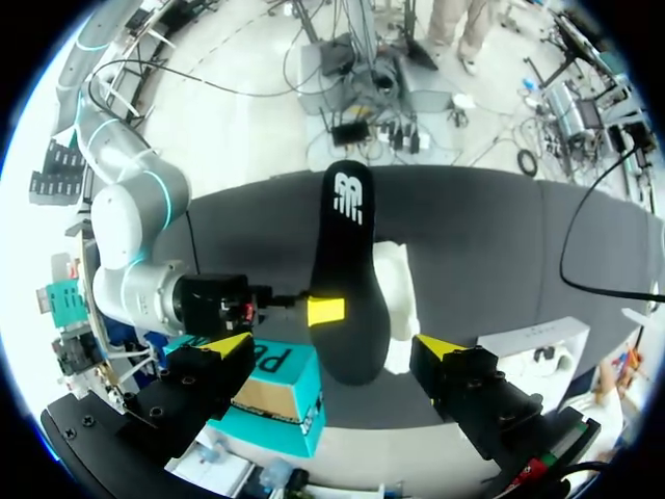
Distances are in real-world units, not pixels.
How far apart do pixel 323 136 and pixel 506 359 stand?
1.239m

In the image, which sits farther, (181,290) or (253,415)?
(253,415)

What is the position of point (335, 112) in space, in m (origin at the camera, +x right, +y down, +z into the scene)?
(0.008, -0.760, 1.000)

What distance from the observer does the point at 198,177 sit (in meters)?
1.411

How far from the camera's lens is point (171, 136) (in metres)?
1.456

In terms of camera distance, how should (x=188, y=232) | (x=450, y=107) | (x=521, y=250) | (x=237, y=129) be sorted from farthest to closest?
(x=237, y=129)
(x=450, y=107)
(x=188, y=232)
(x=521, y=250)

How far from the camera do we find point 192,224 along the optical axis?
21.40 inches

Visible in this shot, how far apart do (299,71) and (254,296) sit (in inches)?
45.82

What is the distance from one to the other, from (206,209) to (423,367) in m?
0.621

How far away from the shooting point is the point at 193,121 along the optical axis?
1.390 metres

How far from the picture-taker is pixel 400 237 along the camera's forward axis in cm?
43.5

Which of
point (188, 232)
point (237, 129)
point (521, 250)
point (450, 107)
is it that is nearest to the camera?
point (521, 250)

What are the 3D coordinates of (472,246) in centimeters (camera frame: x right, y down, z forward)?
(29.8, -1.7, 40.4)

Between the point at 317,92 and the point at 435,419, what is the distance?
1.353 metres

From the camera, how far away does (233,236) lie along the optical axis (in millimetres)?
515

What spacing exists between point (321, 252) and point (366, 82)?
3.771 ft

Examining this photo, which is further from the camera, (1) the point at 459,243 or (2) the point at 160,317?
(1) the point at 459,243

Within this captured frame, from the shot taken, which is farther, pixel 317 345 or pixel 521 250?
pixel 521 250

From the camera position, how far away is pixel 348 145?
1.056 m

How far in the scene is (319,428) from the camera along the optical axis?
0.449 meters

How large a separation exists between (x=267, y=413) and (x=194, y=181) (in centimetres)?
166.0

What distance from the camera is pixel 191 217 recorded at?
54.2 centimetres

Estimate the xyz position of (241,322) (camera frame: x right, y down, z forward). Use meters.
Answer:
(-0.089, 0.066, 0.193)
